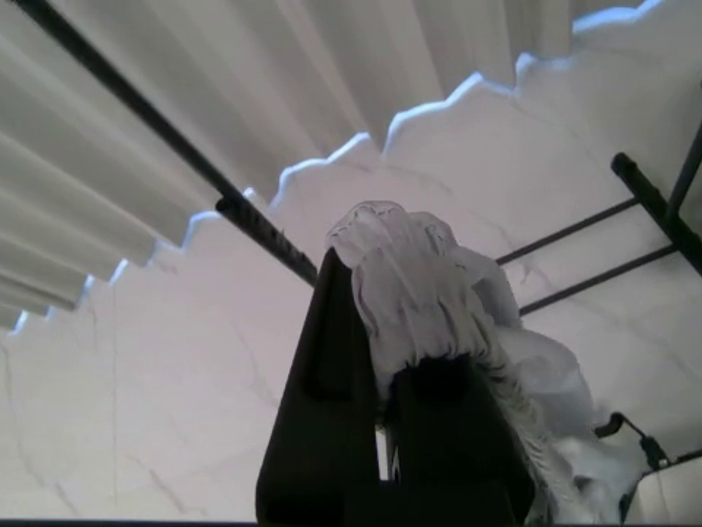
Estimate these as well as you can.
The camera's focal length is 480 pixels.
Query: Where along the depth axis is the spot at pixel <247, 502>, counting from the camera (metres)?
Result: 1.204 m
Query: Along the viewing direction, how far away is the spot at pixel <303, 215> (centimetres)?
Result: 153.4 cm
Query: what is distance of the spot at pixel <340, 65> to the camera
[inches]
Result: 49.7 in
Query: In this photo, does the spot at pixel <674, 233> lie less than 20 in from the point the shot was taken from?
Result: nope
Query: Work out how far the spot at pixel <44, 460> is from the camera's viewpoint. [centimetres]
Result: 149.7 cm
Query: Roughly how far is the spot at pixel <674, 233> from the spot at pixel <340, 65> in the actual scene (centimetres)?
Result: 89.7 cm
